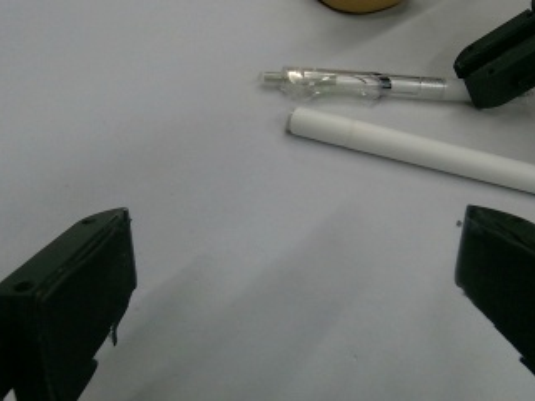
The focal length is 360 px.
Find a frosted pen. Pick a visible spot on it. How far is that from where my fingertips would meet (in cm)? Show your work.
Where the fingertips would meet: at (289, 224), depth: about 11.4 cm
Frosted pen: at (303, 82), depth: about 18.7 cm
Forward = object depth - fingertip depth = 18.7 - 11.4 = 7.3 cm
Right of the fingertips: about 1.4 cm
Down from the fingertips: about -6.8 cm
Straight-line distance = sqrt(forward^2 + right^2 + down^2) = sqrt(7.3^2 + 1.4^2 + (-6.8)^2) = 10.1 cm
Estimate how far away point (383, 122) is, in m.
0.18
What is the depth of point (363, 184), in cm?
15.7
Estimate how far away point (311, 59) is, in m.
0.20
